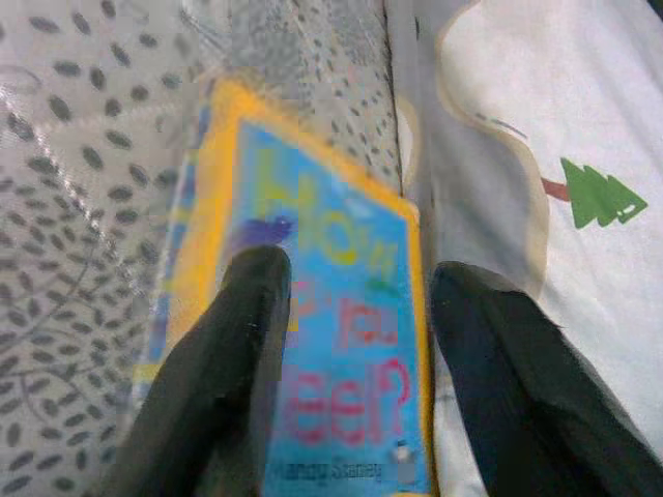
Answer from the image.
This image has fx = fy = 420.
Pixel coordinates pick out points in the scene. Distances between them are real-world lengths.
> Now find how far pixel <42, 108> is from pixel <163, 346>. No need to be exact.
8 cm
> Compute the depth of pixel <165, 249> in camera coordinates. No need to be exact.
13 cm
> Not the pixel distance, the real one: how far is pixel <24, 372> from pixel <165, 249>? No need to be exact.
5 cm
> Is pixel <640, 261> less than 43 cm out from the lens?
yes
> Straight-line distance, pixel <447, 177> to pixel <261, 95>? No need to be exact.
15 cm
